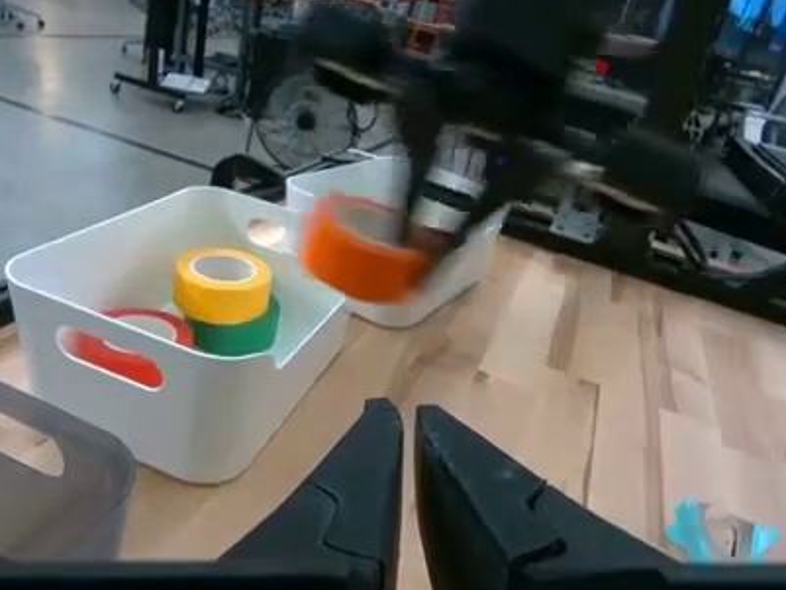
Q: Give the distance from the end effector fingertips to the white bin at 189,385.
A: 194 mm, roughly.
